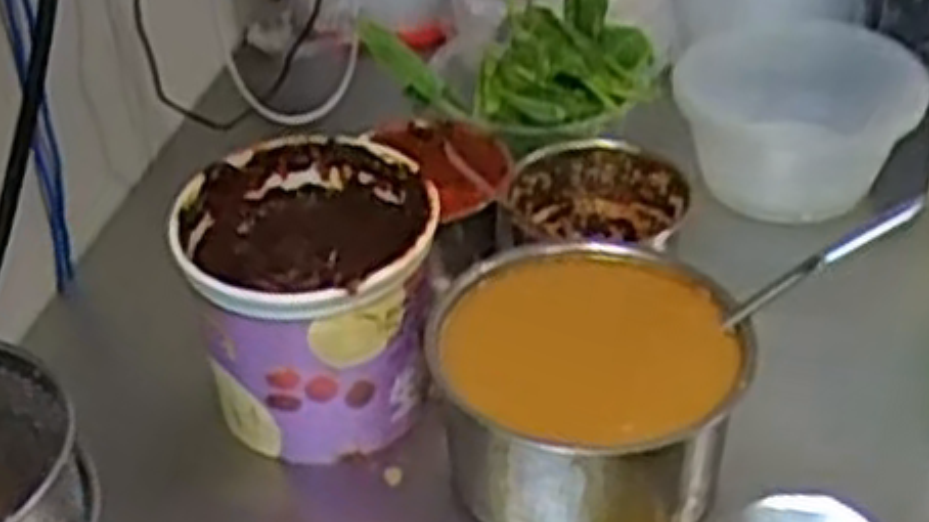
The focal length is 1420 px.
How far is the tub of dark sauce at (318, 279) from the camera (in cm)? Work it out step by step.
Edge pixels: (308, 134), (308, 466)
Actual span ≈ 20.2 cm
Apparent span = 466 − 134 = 332 px
Distance = focal length × actual span / apparent span = 1420 × 20.2 / 332 = 86.4 cm
